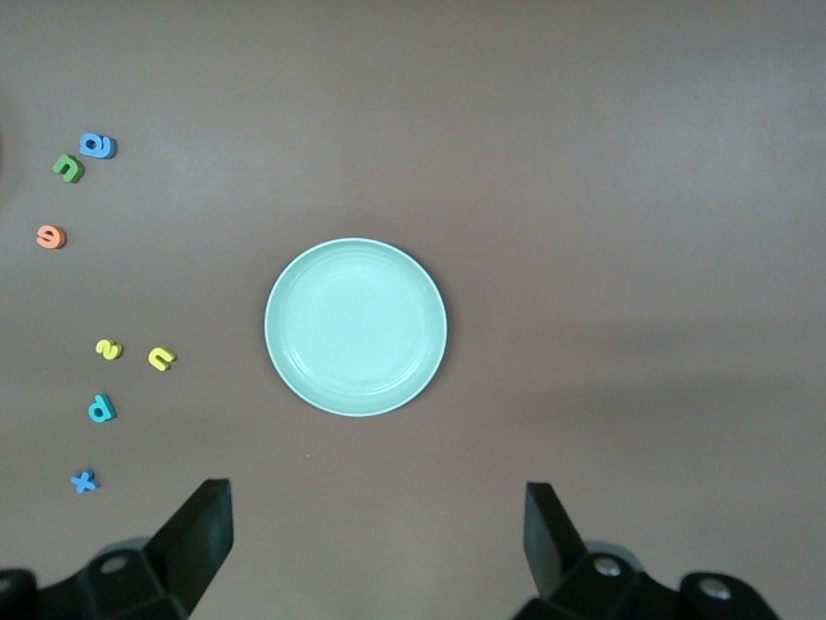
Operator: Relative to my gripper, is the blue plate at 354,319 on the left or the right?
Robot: left
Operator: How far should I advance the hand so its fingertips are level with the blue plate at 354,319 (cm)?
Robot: 40.4 cm
